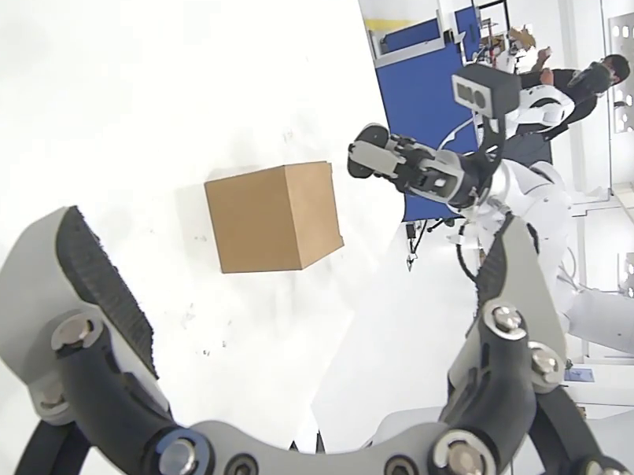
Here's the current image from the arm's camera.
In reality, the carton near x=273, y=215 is 109 millimeters wide.
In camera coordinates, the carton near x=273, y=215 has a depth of 295 millimeters.
